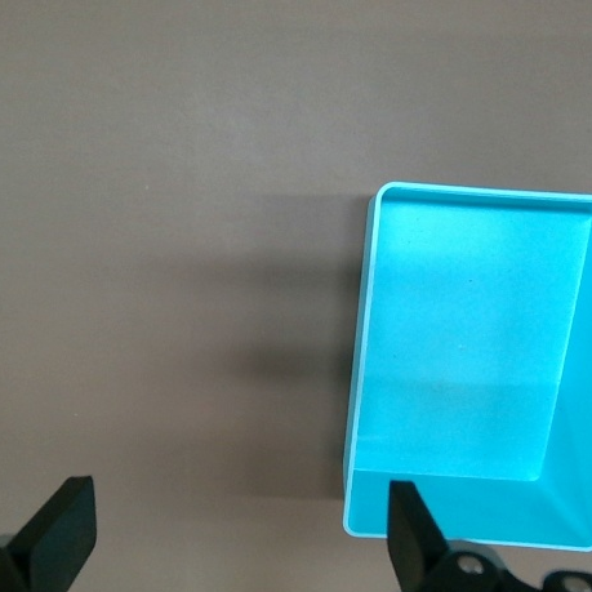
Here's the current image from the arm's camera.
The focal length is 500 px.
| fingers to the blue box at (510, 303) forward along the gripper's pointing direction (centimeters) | 35.4 |
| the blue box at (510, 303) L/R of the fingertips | right |
